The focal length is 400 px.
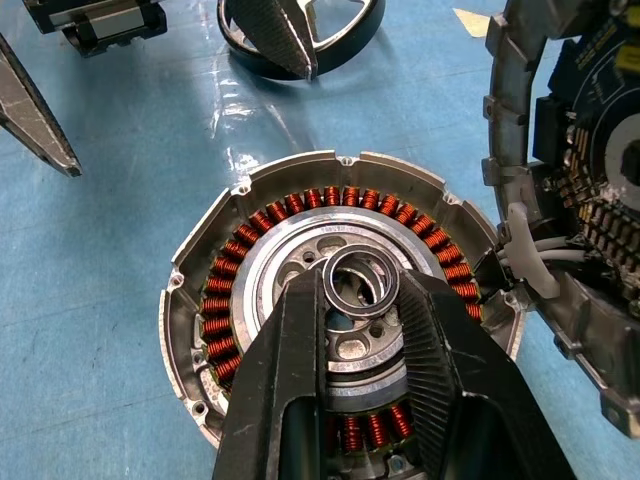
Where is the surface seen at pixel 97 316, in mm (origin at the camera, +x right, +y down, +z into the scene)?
(-79, 27, 143)

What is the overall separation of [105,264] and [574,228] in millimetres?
154

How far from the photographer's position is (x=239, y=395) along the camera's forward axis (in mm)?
62

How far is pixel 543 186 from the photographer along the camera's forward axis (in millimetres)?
91

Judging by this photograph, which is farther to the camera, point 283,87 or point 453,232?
point 283,87

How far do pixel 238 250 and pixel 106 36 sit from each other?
109 millimetres

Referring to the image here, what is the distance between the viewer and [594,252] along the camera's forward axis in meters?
0.08

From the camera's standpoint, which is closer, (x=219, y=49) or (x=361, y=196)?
(x=361, y=196)

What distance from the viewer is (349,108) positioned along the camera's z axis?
7.42 inches

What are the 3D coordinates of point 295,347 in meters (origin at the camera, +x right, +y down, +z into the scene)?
(-0.003, 0.018, 0.068)

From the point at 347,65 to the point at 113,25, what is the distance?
0.357 ft

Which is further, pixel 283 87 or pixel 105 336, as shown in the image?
pixel 283 87

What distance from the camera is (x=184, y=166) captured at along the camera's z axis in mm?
177

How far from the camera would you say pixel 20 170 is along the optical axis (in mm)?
175

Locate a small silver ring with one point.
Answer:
(330, 280)

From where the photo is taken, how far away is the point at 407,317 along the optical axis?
90 millimetres

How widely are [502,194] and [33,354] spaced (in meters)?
0.16

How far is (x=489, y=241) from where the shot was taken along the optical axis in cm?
11.2
